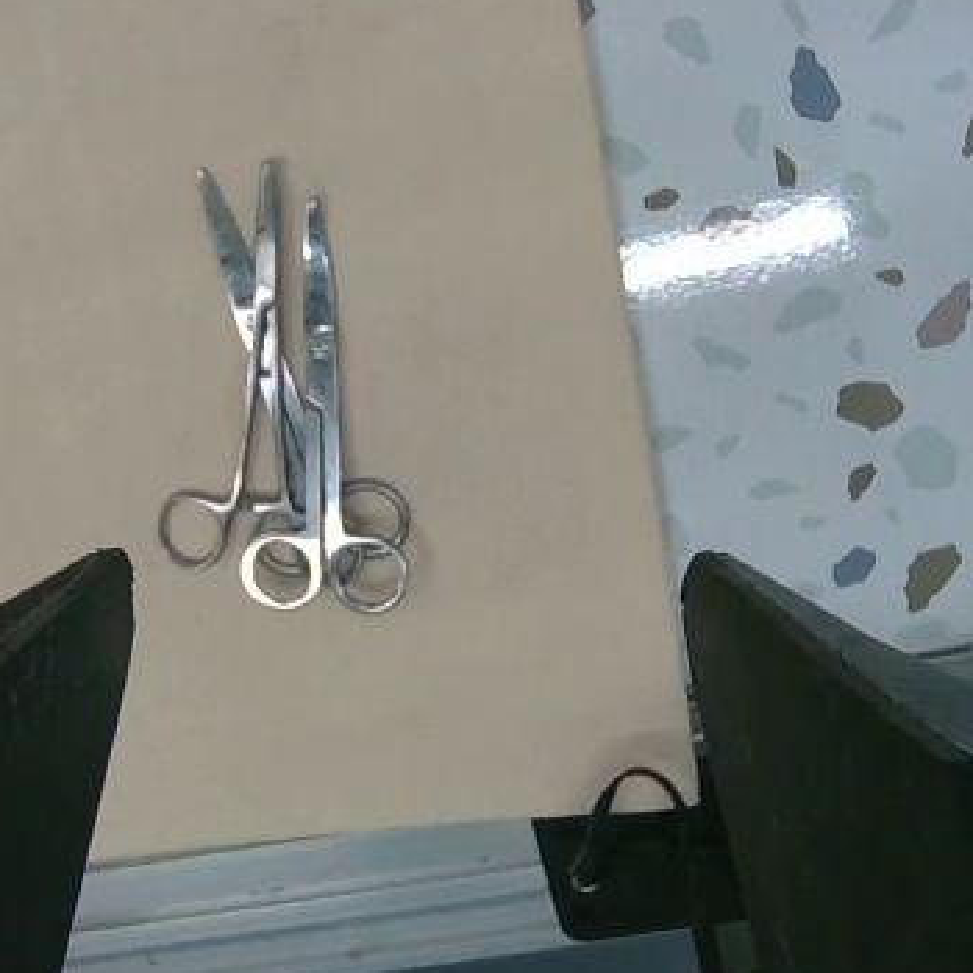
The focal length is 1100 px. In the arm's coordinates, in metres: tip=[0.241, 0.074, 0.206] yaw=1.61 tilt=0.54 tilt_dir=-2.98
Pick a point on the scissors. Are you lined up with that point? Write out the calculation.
Scissors: pixel (248, 271)
Spot straight below the gripper: (464, 292)
Gap right in the image ≈ -0.067 m
Gap up in the image ≈ 0.007 m
Image right, in the arm's axes = (cos(yaw), sin(yaw)) = (cos(1.61), sin(1.61)) = (-0.039, 0.999)
Image up, in the arm's axes = (-sin(yaw), cos(yaw)) = (-0.999, -0.039)
Move = gap right × image right + gap up × image up = -0.067 × (-0.039, 0.999) + 0.007 × (-0.999, -0.039) = (-0.004, -0.067) m
New position = tip + move = (0.241, 0.074) + (-0.004, -0.067) = (0.237, 0.007) m
Distance to move = √((-0.004)² + (-0.067)²) = 0.067 m
Lined up (within 0.02 m)? 0.067 ≥ 0.02, so no
